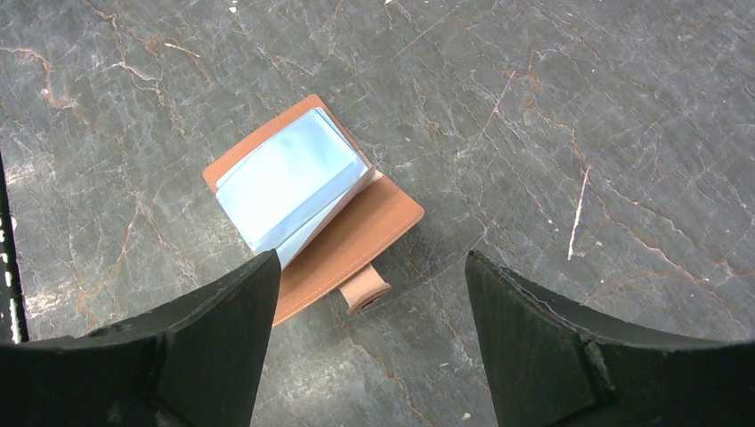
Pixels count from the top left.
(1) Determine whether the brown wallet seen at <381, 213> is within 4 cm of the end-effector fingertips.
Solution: No.
